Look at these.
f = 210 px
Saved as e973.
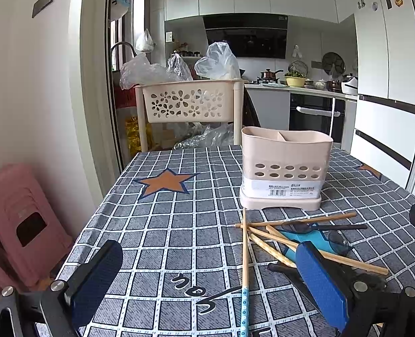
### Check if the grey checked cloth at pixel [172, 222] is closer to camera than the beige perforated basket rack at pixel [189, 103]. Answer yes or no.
Yes.

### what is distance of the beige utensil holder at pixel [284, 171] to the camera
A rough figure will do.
Around 0.32 meters.

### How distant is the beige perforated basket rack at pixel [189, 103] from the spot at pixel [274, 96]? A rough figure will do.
Around 1.41 meters.

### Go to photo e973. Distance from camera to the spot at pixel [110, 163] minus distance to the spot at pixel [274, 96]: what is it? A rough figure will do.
Around -1.07 meters.

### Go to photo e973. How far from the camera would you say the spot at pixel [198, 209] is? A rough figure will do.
Around 0.37 meters.

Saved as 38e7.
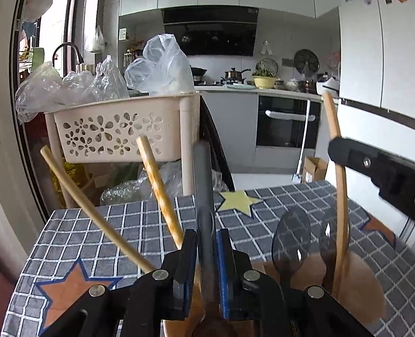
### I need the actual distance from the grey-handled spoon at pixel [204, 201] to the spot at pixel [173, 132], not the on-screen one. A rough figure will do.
Around 0.32 meters.

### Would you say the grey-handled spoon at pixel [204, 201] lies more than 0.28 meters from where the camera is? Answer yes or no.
No.

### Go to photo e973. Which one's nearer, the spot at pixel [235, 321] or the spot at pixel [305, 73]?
The spot at pixel [235, 321].

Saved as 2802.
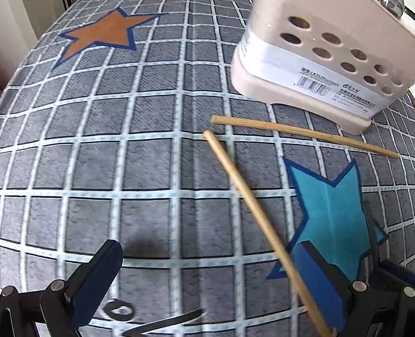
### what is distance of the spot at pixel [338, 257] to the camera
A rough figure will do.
Around 0.12 meters.

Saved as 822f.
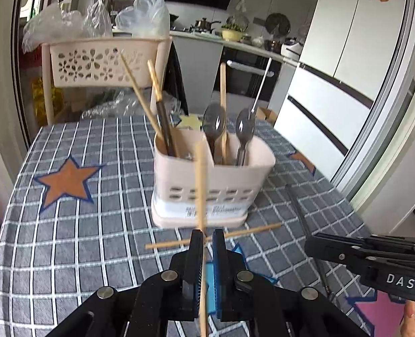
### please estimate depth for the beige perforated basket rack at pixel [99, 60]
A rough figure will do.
Around 0.45 meters.

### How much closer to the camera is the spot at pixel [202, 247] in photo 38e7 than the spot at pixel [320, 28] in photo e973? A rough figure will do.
1.63 meters.

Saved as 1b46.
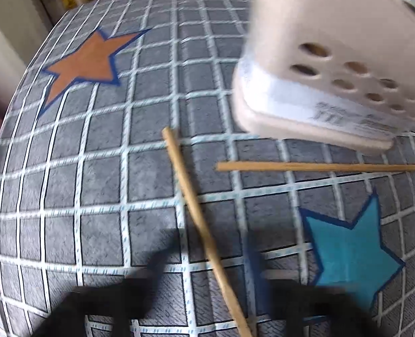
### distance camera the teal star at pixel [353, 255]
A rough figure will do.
Around 0.12 meters.

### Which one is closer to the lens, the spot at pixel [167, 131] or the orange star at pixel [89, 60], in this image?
The spot at pixel [167, 131].

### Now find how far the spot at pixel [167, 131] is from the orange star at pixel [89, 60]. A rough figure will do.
Around 0.15 meters.

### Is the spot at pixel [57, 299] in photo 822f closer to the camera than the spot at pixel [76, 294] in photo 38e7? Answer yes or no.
Yes.

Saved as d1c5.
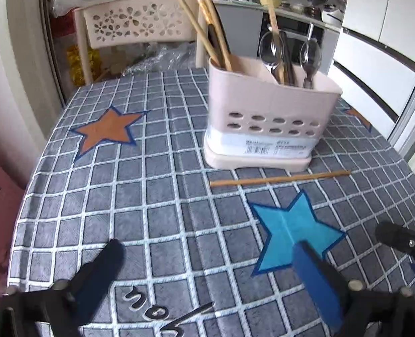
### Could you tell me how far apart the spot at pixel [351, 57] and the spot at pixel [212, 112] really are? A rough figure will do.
Around 1.34 meters.

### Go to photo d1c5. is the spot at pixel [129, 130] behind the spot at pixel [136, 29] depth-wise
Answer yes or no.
No.

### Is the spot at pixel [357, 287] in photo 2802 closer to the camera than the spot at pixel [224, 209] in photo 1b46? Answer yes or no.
Yes.

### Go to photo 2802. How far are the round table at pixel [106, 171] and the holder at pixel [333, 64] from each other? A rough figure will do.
Around 0.18 meters.

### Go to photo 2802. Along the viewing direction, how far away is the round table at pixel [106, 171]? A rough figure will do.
Around 0.13 meters.

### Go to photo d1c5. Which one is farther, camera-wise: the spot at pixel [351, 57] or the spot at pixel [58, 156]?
The spot at pixel [351, 57].

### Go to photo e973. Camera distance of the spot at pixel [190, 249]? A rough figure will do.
Around 0.27 meters.

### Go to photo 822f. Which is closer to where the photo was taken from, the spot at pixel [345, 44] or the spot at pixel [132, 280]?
The spot at pixel [132, 280].

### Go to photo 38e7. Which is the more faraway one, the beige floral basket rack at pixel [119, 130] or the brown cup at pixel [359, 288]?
The beige floral basket rack.

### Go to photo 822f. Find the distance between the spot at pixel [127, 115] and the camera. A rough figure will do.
Around 0.56 meters.

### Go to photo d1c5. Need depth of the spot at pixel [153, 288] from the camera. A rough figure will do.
Around 0.17 meters.

